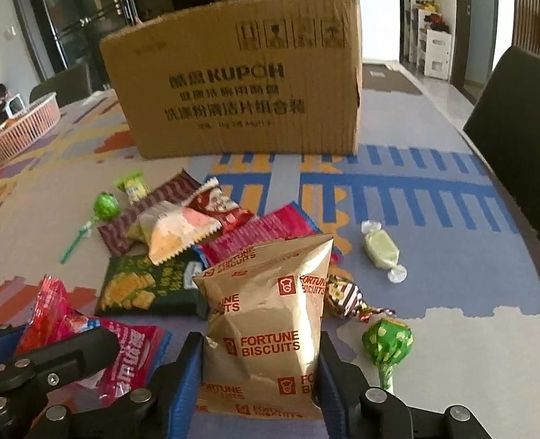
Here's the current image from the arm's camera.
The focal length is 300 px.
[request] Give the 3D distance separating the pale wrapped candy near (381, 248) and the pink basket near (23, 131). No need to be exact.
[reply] Just about 74 cm.
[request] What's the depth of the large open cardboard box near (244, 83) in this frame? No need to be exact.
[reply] Roughly 23 cm.
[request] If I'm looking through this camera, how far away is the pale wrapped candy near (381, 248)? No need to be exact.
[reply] The camera is 18 cm from the pale wrapped candy near (381, 248).
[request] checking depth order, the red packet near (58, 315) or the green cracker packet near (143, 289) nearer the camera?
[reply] The red packet, it seems.
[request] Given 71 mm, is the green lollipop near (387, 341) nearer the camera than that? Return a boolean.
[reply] False
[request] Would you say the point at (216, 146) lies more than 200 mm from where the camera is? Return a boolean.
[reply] True
